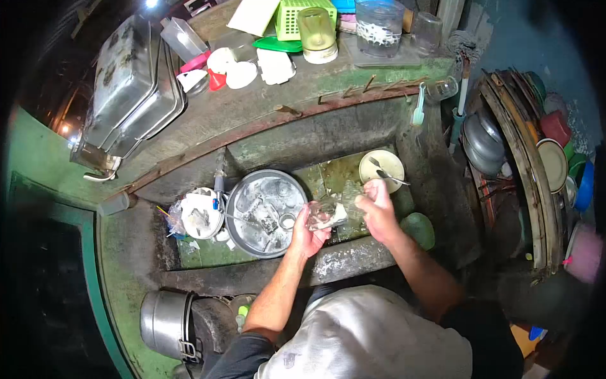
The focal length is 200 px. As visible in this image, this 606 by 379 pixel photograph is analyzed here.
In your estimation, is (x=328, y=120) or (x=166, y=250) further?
(x=166, y=250)

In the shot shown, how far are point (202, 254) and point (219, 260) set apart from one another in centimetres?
12.4

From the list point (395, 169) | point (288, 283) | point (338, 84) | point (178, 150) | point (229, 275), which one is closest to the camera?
point (288, 283)

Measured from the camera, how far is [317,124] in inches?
25.17

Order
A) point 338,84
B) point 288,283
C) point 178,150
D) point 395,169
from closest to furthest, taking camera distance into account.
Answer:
point 288,283 → point 338,84 → point 178,150 → point 395,169

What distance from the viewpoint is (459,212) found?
1.680 ft

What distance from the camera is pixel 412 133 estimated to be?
0.637m

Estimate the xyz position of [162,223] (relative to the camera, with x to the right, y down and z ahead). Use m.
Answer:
(-0.807, 0.192, 0.905)

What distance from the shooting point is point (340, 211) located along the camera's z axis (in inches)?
15.86

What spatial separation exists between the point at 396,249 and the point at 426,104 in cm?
52.0

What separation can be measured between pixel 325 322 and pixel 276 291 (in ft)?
0.498

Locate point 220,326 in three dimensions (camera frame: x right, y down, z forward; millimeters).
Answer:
(-312, 509, 559)

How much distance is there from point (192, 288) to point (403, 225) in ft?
3.080

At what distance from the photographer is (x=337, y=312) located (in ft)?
1.047

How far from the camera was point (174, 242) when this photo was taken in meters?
0.965

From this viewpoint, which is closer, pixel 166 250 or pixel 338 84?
pixel 338 84

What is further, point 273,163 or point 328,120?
point 273,163

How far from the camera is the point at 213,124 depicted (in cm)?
51.6

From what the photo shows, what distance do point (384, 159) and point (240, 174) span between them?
0.673m

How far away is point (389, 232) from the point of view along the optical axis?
0.363m

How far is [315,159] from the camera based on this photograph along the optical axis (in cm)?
90.9

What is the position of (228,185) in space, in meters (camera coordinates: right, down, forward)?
(-0.339, -0.016, 0.854)

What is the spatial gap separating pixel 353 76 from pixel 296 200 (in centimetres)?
54.0
